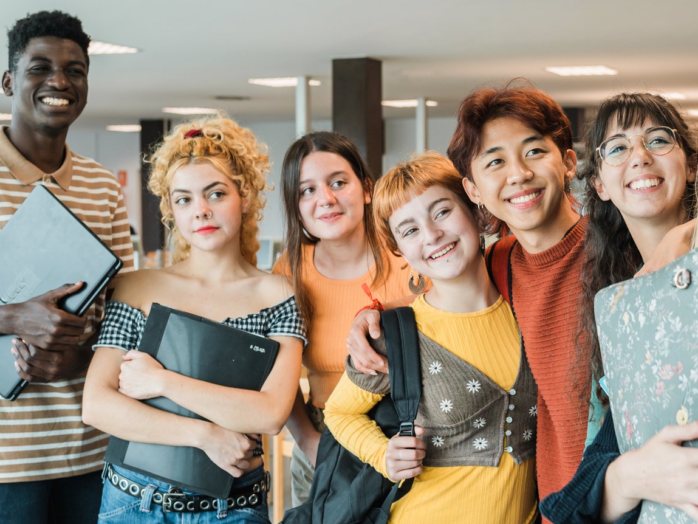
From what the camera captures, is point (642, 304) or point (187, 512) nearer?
point (642, 304)

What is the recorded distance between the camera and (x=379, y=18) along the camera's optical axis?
23.8 feet

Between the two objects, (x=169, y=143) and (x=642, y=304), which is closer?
(x=642, y=304)

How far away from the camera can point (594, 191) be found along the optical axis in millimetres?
1766

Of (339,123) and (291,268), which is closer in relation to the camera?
(291,268)

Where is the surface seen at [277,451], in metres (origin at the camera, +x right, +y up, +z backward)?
(-0.30, -0.80, -4.05)

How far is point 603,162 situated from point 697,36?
6.66 m

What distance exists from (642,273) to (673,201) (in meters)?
0.49

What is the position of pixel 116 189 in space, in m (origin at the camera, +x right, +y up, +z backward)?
(-0.64, 0.20, -2.67)

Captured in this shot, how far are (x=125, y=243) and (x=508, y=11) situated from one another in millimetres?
4818

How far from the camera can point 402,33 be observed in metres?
7.91

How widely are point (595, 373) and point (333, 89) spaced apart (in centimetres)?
809

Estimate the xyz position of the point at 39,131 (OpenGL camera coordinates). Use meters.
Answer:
(-0.77, 0.33, -2.45)

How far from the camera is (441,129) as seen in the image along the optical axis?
1733 centimetres

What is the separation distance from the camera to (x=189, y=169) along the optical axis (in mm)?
2227

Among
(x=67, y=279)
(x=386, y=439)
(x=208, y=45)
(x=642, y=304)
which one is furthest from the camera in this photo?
(x=208, y=45)

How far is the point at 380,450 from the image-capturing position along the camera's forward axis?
1.84m

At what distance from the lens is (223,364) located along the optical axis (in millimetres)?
2080

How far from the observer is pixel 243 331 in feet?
6.87

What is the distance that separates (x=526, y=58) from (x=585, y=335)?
7.87 metres

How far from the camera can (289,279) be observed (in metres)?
2.37

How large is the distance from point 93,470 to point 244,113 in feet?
44.3

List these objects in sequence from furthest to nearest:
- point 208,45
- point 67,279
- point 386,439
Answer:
1. point 208,45
2. point 67,279
3. point 386,439
